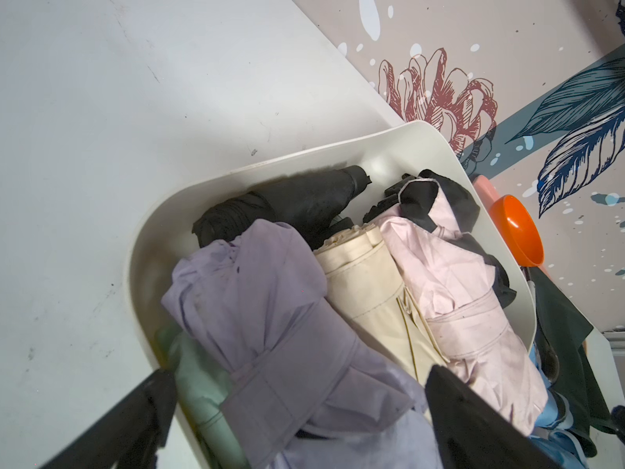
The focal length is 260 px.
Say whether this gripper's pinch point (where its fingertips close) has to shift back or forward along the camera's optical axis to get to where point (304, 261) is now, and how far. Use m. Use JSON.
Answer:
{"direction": "forward", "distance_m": 0.030}

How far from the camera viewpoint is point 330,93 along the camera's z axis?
0.368 m

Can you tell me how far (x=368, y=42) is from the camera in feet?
1.444

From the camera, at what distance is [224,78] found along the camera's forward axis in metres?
0.270

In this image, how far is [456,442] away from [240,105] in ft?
0.952

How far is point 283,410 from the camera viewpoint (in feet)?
0.365

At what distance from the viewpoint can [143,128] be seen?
20.7 cm

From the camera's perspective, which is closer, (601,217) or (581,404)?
(581,404)

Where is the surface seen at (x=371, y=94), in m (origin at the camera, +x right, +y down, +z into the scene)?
(0.095, -0.214, 0.429)

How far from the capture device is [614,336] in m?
0.719

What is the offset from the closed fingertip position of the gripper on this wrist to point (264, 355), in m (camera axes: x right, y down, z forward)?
(-0.017, 0.000, 0.018)

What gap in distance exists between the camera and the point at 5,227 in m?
0.145

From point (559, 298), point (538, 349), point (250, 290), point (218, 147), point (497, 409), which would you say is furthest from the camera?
point (559, 298)

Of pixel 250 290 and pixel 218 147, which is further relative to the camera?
pixel 218 147

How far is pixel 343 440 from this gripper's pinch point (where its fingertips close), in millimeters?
38

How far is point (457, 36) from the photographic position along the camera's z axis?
0.404m

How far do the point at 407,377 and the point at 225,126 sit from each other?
242 millimetres

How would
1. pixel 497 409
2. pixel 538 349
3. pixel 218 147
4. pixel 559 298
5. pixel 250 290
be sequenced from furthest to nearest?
pixel 559 298 > pixel 538 349 > pixel 218 147 > pixel 497 409 > pixel 250 290

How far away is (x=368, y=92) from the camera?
42.7 centimetres

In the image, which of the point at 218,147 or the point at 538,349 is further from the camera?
the point at 538,349

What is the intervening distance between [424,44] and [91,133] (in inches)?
18.37

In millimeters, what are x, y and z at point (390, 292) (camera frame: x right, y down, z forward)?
(46, 32, 159)

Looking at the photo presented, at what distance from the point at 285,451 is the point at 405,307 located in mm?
94

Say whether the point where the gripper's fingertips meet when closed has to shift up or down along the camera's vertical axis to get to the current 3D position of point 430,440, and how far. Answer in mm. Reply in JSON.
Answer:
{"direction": "down", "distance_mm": 38}

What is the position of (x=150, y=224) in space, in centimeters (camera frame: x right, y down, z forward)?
(-7.6, -0.4, 12.1)

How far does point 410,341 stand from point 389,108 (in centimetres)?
39.9

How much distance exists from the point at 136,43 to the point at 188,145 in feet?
0.334
